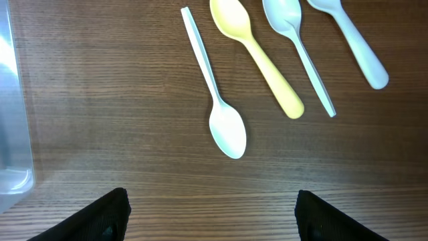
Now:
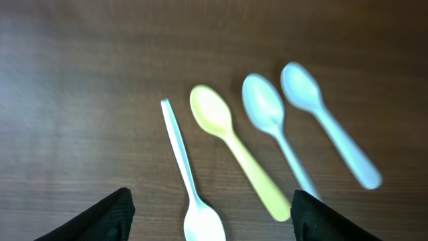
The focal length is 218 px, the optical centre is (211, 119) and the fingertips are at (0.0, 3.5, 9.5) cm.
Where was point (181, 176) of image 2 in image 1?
[205, 81]
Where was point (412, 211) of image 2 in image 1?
[412, 108]
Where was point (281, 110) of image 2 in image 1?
[299, 13]
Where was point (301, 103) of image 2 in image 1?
[320, 4]
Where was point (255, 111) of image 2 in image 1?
[274, 14]
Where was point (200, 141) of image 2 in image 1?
[220, 47]
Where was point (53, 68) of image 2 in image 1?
out of view
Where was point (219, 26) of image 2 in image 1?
out of view
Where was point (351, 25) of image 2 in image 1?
out of view
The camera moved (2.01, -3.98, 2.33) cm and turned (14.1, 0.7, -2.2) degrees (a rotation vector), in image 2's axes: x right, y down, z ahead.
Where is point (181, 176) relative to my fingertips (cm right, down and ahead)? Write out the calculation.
Same point in image 1: (205, 81)
Lens distortion: small
Corrected for the turn = (205, 81) rotated by (-14.1, -0.7, 2.2) degrees = (203, 135)
Parallax in y = 135 − 176 = -41 px
Pixels from centre = 135 − 119 = 16 px
Depth = (focal length × move down − pixels from centre × move ahead) ÷ parallax = (218 × (-3.98) − 16 × 2.33) ÷ (-41) = (-867.64 − 37.28) ÷ (-41) = -904.92 ÷ (-41) = 22.1 cm
Right of the camera = (x − centre x) × depth ÷ focal length = (181 − 211) × 22.1 ÷ 218 = -3.0 cm
Down from the camera = (y − centre y) × depth ÷ focal length = (176 − 119) × 22.1 ÷ 218 = 5.8 cm
From the fingertips = (right, down, depth) − fingertips = (-3.0, 5.8, 22.1) − (0.0, 3.5, 9.5) = (-3.0, 2.3, 12.6) cm
Is that point where the fingertips would close? no
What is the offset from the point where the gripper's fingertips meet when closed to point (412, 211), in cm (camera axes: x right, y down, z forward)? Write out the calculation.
Same point in image 1: (412, 108)
Lens distortion: small
Corrected for the turn = (412, 108) rotated by (-14.1, -0.7, 2.2) degrees = (411, 170)
Parallax in y = 170 − 211 = -41 px
Pixels from centre = 170 − 119 = 51 px
Depth = (focal length × move down − pixels from centre × move ahead) ÷ parallax = (218 × (-3.98) − 51 × 2.33) ÷ (-41) = (-867.64 − 118.83) ÷ (-41) = -986.47 ÷ (-41) = 24.1 cm
Right of the camera ≈ 22.5 cm
Down from the camera ≈ 10.2 cm
From the fingertips = (right, down, depth) − fingertips = (22.5, 10.2, 24.1) − (0.0, 3.5, 9.5) = (22.5, 6.7, 14.6) cm
Is that point where the fingertips would close? no
